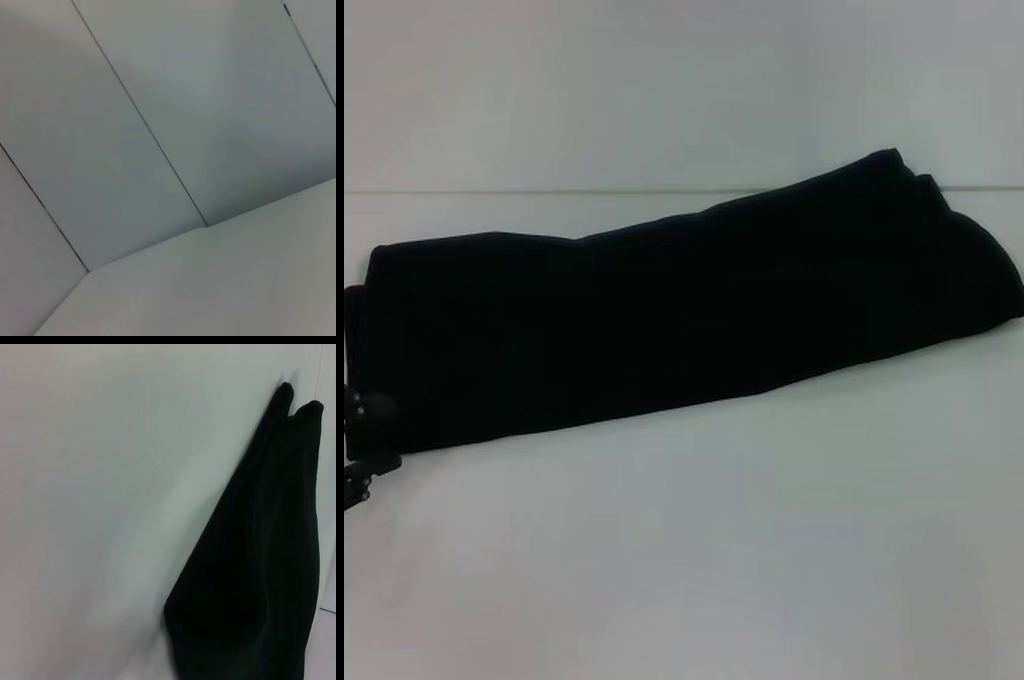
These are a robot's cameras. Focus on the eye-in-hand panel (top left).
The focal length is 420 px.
Of the two, pixel [230, 206] and pixel [177, 297], the farther is pixel [230, 206].
The range from the camera to the pale panelled wall @ [173, 106] is thirty-eight inches.
Pixel [103, 199] and the pale panelled wall @ [173, 106] sit about twelve inches from each other.
Along the camera's viewing axis, pixel [80, 322] is thirty-five inches out.
The picture puts pixel [103, 199] at a depth of forty-three inches.
The distance between the lens and pixel [286, 185] is thirty-eight inches.
